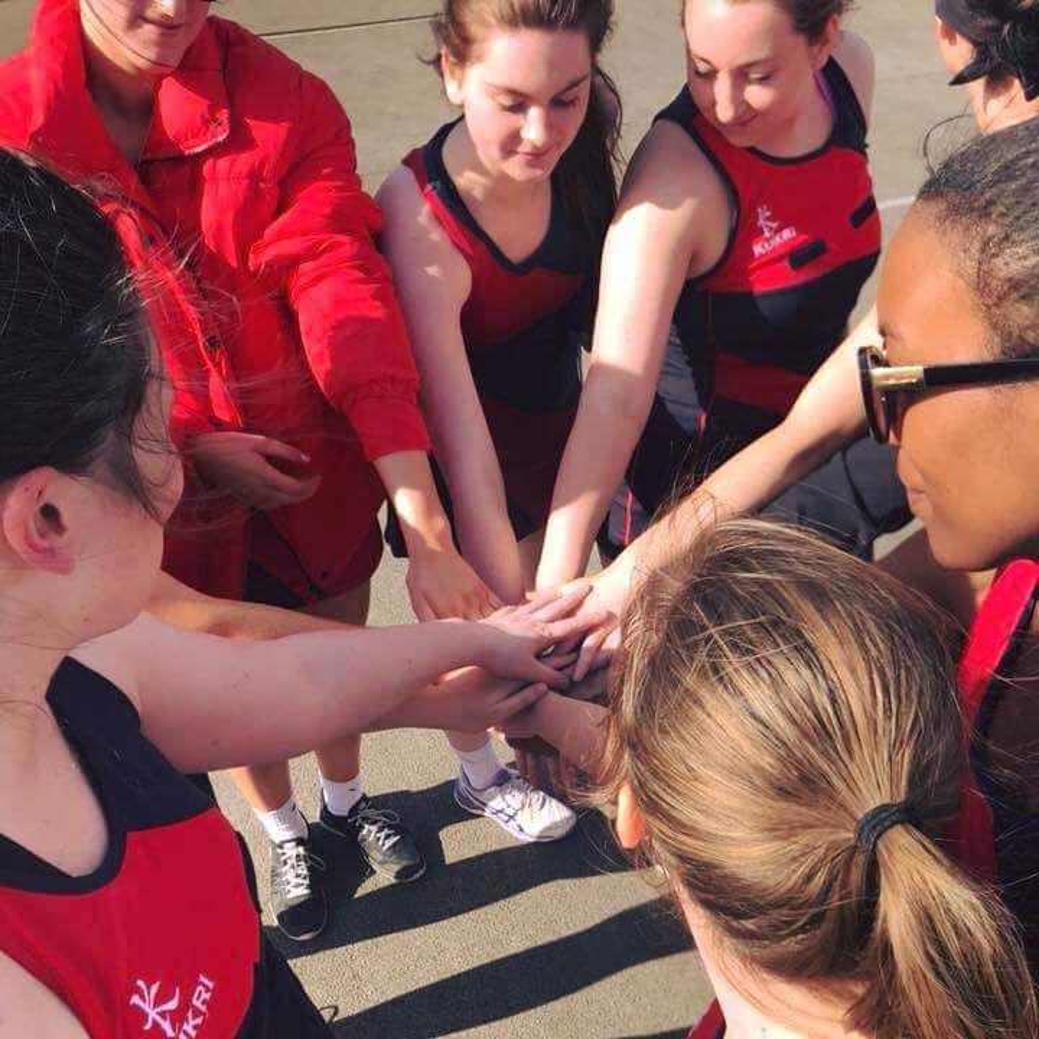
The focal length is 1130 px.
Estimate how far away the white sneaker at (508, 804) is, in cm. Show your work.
Edge pixels: (459, 772), (568, 834)
Actual span parallel to the image plane ≈ 32.8 cm
Apparent span = √((568 - 459)² + (834 - 772)²) = 125 px
Depth = focal length × actual span / apparent span = 1130 × 32.8 / 125 = 296.5 cm
